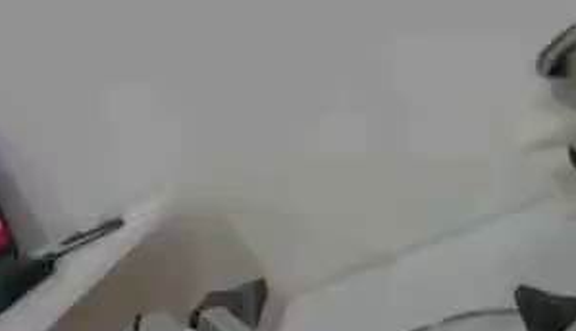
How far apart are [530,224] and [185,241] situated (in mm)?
458

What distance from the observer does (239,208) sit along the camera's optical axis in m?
0.864

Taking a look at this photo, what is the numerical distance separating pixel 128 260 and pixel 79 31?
320 millimetres

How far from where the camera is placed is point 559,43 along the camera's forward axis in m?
0.483

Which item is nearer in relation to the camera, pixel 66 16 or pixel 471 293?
pixel 471 293

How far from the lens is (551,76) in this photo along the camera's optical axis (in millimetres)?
423

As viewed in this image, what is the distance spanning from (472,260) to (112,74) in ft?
1.664

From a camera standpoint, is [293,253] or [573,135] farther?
[293,253]

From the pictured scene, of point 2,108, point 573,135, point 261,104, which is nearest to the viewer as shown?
point 573,135

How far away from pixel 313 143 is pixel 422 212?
16.6 centimetres

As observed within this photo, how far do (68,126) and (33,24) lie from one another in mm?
138

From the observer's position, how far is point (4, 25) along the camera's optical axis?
2.813 feet

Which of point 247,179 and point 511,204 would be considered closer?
point 511,204

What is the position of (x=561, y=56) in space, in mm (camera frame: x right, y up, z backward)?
(214, 85, -471)

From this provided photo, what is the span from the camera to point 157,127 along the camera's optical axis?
85.2 cm

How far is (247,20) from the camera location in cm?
77.6

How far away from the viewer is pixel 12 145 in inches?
35.83

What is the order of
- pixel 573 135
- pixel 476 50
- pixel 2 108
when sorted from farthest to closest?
pixel 2 108 → pixel 476 50 → pixel 573 135

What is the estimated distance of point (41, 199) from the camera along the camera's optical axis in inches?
36.46

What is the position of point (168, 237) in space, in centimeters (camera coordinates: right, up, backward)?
(-16.0, -9.8, -90.3)

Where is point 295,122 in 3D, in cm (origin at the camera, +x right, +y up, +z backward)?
(1.3, 5.5, -80.5)

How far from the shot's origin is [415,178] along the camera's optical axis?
2.591 ft

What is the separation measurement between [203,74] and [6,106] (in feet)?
0.928
